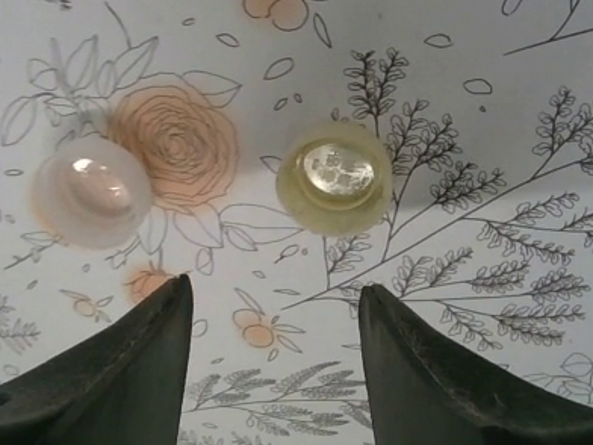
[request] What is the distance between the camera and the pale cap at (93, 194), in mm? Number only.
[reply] 182
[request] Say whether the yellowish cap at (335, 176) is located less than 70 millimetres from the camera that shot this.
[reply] No.
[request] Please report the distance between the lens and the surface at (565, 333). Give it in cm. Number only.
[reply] 18.2
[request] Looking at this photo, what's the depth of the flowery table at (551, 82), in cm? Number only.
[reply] 14.4
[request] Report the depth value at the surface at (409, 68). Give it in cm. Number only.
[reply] 14.8
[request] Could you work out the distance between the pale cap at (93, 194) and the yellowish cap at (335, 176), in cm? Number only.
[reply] 7.7
